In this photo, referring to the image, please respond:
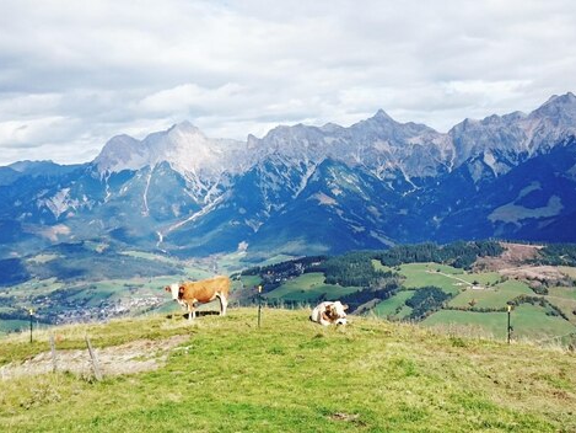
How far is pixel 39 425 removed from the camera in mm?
24752

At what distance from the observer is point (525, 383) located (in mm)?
28085

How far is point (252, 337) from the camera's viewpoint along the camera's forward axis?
38.9 metres

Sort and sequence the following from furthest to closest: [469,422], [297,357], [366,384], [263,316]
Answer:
[263,316], [297,357], [366,384], [469,422]

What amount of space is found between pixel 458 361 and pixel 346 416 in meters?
10.7

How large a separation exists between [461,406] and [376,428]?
4.87 m

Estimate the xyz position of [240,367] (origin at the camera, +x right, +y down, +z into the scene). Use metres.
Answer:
(-2.70, 8.57, 32.18)

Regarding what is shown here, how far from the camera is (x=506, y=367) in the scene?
30.5 m

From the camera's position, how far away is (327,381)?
2880 cm

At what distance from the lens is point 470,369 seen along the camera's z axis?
3009 cm

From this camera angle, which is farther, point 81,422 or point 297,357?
point 297,357

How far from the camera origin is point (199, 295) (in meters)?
50.5

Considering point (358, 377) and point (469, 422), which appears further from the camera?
point (358, 377)

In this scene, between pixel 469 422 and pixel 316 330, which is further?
pixel 316 330

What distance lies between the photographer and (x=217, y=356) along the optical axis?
34.8 metres

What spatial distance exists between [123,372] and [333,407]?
1490cm

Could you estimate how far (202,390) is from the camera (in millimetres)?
28307

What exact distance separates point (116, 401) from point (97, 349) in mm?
13390

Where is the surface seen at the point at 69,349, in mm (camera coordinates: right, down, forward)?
(-15659, 9617, 41392)

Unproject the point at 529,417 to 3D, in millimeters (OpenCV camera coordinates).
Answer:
(10241, 8529, 23348)

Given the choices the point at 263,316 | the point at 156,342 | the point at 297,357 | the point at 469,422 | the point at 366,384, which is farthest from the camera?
the point at 263,316

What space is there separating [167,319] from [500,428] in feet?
110

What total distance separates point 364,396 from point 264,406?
473cm
